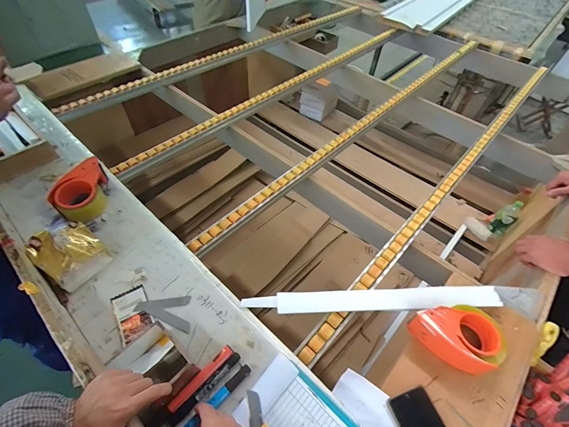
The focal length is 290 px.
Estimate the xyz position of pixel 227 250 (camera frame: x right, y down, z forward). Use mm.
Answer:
(-264, 171, 1354)

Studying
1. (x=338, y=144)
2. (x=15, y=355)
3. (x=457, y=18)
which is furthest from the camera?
(x=457, y=18)

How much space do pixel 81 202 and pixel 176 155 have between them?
3.109ft

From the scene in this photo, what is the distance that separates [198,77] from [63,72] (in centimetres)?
60.8

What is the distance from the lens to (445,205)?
149.7 cm

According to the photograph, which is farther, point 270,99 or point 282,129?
point 282,129

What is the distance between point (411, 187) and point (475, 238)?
40.0 cm

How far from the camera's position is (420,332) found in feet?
1.84

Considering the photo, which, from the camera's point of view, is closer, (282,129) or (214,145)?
(214,145)

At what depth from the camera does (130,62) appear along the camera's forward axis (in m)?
1.32

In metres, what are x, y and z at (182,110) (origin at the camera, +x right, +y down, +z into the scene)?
(-0.563, -0.565, 1.598)

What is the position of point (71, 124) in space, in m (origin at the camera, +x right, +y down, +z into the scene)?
(-0.942, -0.392, 1.280)

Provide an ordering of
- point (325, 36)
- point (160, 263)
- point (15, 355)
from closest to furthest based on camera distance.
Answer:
point (160, 263), point (15, 355), point (325, 36)

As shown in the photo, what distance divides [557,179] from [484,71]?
95.0cm

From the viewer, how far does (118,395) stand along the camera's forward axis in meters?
0.38

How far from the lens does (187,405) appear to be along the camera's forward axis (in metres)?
0.46

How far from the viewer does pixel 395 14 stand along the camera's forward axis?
1347 mm

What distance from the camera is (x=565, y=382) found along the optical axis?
577 millimetres

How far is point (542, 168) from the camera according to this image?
3.286 feet

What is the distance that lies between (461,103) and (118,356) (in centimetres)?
193.5

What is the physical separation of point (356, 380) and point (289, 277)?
0.73 meters

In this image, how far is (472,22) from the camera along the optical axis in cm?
145.1
